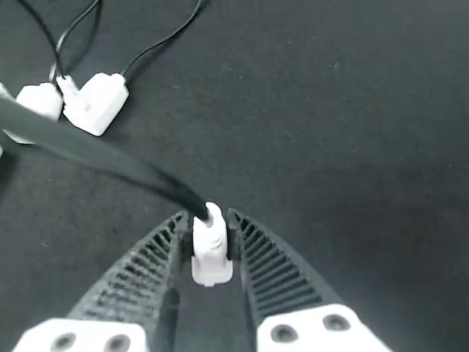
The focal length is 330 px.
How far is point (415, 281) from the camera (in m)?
0.228
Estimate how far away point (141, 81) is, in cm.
30.0
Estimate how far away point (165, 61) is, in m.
0.307
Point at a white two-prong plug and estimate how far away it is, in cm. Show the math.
Position in the image: (211, 252)
Edge pixels: (193, 244), (227, 244)
Size in pixels = 227 - 193 = 34 px
Real size ≈ 1.2 cm
Distance = focal length · real size / size in pixels = 330 · 1.2 / 34 = 11.6 cm
